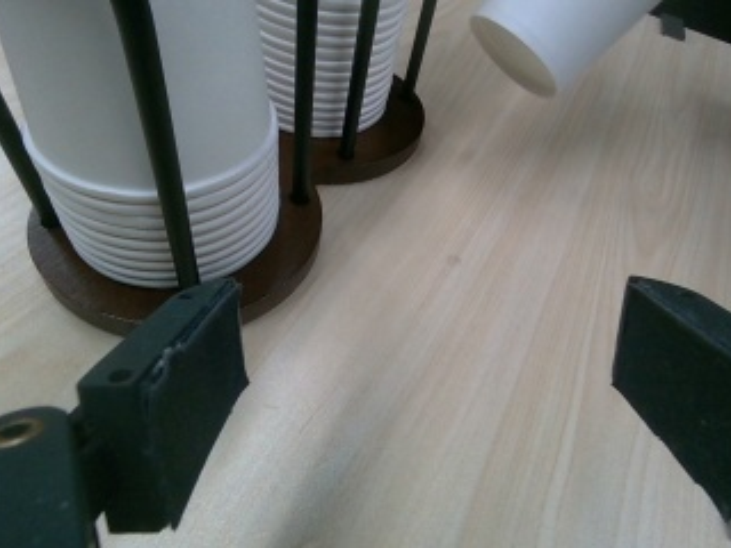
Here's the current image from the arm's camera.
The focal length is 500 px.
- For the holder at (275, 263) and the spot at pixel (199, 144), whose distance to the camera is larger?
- the holder at (275, 263)
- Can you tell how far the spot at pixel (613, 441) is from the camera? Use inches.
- 6.8 in
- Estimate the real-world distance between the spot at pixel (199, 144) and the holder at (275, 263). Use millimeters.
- 60 mm
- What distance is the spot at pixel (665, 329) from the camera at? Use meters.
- 0.079 m
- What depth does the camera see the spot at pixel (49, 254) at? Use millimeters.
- 175 mm
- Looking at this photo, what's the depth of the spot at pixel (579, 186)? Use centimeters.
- 26.7 cm
